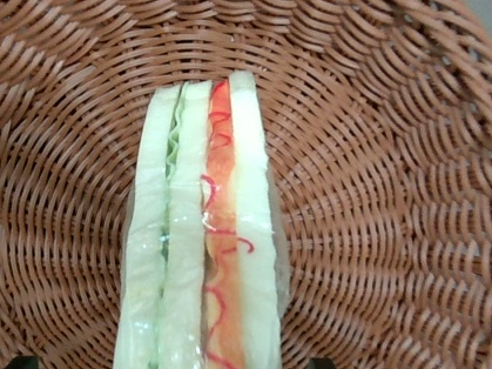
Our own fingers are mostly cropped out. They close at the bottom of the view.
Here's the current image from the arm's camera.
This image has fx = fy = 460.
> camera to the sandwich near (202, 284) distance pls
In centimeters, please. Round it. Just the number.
14
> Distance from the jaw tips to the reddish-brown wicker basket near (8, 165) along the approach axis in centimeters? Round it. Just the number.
8
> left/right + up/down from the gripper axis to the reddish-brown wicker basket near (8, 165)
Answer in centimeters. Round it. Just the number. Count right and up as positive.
-9, 7
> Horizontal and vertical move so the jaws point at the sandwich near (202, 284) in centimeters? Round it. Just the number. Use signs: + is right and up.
1, 3
